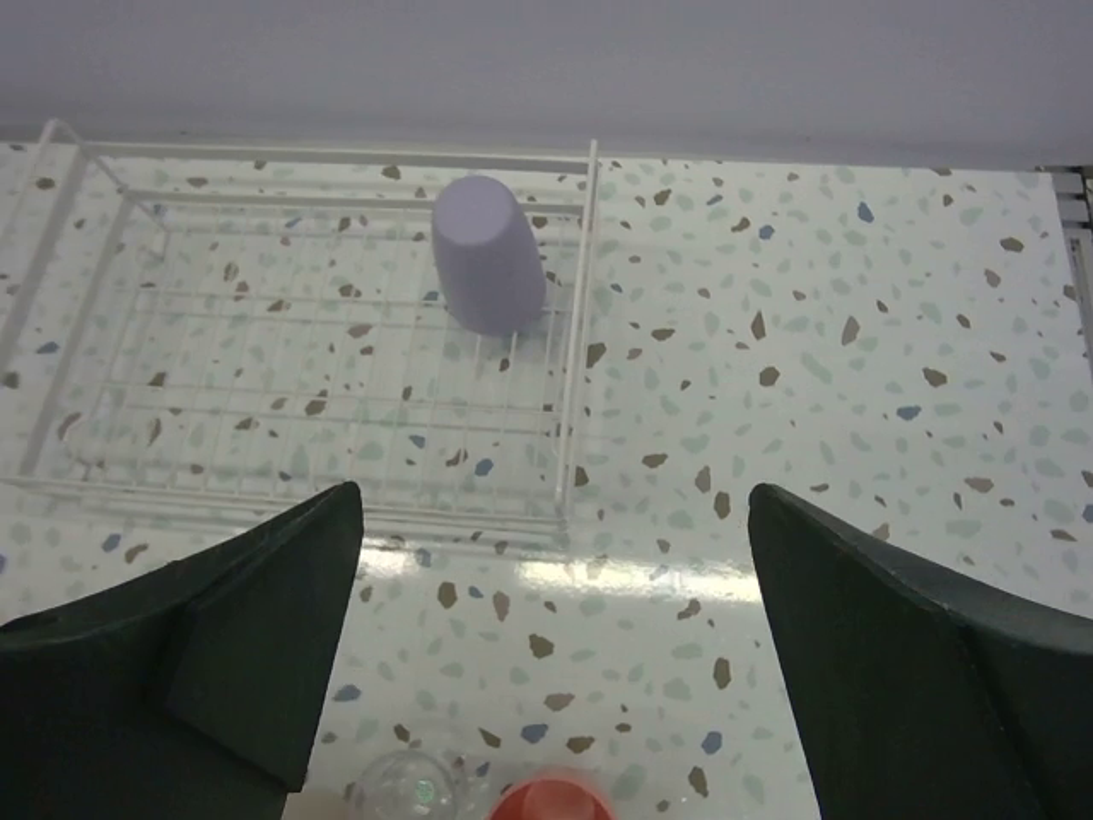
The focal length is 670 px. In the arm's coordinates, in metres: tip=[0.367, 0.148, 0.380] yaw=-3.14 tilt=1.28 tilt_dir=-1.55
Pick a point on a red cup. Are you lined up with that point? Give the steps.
Red cup: pixel (555, 793)
Where the gripper would land if lowered straight down: (595, 641)
Offset right in the image ≈ -0.021 m
Offset up in the image ≈ -0.087 m
Image right, in the arm's axes = (cos(yaw), sin(yaw)) = (cos(-3.14), sin(-3.14)) = (-1.000, -0.002)
Image up, in the arm's axes = (-sin(yaw), cos(yaw)) = (0.002, -1.000)
Move = offset right × image right + offset up × image up = -0.021 × (-1.000, -0.002) + (-0.087) × (0.002, -1.000) = (0.021, 0.087) m
Goal = tip + move = (0.367, 0.148) + (0.021, 0.087) = (0.388, 0.235) m
Distance to move = √(0.021² + 0.087²) = 0.089 m
Lined up (within 0.02 m)? 0.089 ≥ 0.02, so no
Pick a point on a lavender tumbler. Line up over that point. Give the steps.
Lavender tumbler: pixel (484, 240)
Where the gripper would land if lowered straight down: (595, 641)
Offset right in the image ≈ -0.060 m
Offset up in the image ≈ 0.221 m
Image right, in the arm's axes = (cos(yaw), sin(yaw)) = (cos(-3.14), sin(-3.14)) = (-1.000, -0.002)
Image up, in the arm's axes = (-sin(yaw), cos(yaw)) = (0.002, -1.000)
Move = offset right × image right + offset up × image up = -0.060 × (-1.000, -0.002) + 0.221 × (0.002, -1.000) = (0.060, -0.221) m
Goal = tip + move = (0.367, 0.148) + (0.060, -0.221) = (0.427, -0.073) m
Distance to move = √(0.060² + (-0.221)²) = 0.229 m
Lined up already (within 0.02 m)? 0.229 ≥ 0.02, so no
